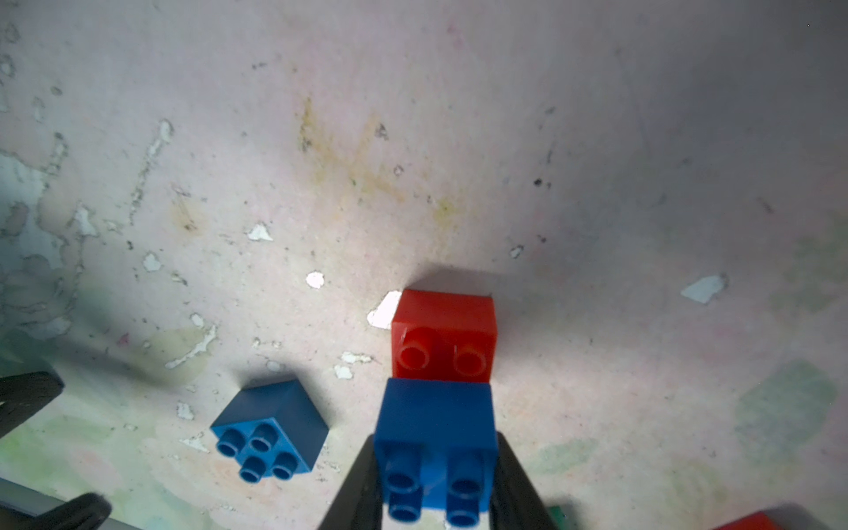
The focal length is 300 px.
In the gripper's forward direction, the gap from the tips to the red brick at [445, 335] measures 0.7 centimeters.
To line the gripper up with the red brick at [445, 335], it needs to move 0.4 centimeters to the right.
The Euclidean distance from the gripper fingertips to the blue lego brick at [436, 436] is 2.3 centimeters.
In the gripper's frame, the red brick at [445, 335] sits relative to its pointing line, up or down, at 3.4 centimeters up.
